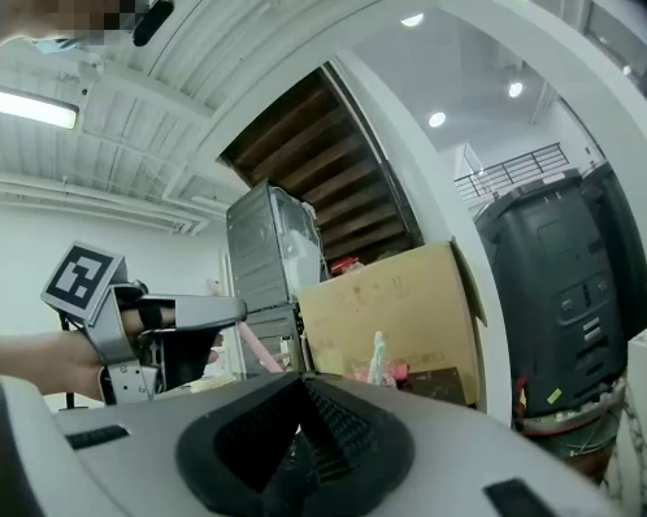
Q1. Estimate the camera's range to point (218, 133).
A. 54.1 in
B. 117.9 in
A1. A

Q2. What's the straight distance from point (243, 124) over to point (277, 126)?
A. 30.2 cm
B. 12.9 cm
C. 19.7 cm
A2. A

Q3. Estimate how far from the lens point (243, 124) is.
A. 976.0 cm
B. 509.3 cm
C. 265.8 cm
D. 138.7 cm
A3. D

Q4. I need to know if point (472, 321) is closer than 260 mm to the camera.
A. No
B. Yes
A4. A

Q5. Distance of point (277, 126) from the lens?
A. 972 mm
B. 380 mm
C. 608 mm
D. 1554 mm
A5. D

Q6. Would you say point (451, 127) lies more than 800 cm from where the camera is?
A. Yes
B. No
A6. B

